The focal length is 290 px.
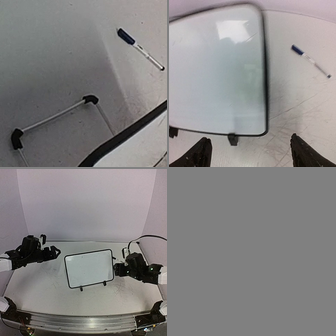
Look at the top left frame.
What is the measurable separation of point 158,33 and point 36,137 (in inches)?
17.39

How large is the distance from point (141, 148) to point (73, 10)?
12.89 inches

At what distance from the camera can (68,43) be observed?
0.467 metres

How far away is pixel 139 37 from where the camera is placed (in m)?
0.619

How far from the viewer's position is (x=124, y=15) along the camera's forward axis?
61.6cm

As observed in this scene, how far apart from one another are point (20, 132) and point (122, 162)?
0.168 metres

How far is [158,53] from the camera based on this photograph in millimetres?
651

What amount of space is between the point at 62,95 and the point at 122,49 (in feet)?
0.643

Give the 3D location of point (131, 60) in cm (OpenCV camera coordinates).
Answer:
(9.5, -4.3, 56.5)

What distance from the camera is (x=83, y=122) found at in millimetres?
426

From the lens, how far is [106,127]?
1.493 feet

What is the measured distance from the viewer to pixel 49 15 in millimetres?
463

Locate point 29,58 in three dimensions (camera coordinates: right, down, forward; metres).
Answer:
(-0.076, -0.035, 0.403)

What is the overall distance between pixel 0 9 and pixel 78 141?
8.72 inches

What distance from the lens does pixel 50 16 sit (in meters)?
0.462

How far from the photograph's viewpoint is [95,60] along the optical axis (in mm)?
495

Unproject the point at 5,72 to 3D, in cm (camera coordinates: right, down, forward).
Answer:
(-10.1, -1.3, 36.7)

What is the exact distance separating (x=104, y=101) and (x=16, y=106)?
0.162 meters
